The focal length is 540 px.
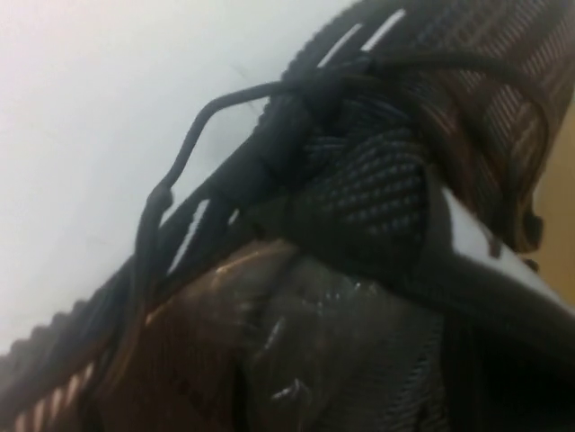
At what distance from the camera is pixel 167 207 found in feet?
0.631

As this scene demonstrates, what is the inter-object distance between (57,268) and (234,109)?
84 millimetres

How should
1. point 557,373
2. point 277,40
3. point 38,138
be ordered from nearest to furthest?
point 557,373 → point 38,138 → point 277,40

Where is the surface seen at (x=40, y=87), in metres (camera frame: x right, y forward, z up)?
(-0.077, 0.175, 0.043)

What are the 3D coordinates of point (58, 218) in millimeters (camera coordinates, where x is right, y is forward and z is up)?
(-73, 180, 1)

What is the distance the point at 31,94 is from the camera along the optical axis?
17.4 centimetres

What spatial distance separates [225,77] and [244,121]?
0.057ft

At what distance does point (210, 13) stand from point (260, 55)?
0.023 meters

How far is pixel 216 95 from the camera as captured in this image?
199 mm

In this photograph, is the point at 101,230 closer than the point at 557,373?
No

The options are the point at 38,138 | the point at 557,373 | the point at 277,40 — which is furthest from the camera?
the point at 277,40

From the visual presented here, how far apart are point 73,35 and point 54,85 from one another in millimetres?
18

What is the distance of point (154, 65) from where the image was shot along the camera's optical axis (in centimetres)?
18.9

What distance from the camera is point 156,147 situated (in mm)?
191

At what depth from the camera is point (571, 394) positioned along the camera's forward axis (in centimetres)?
7.4

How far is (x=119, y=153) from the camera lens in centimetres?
18.6

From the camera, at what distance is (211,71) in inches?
7.79

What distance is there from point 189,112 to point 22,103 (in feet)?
0.177

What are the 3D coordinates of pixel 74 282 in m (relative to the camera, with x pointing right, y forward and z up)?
(-0.069, 0.183, -0.020)

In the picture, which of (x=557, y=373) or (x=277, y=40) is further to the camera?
(x=277, y=40)

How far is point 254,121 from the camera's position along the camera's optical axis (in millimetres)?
205

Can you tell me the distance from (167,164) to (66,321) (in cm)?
6.3

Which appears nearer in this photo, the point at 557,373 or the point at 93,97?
the point at 557,373
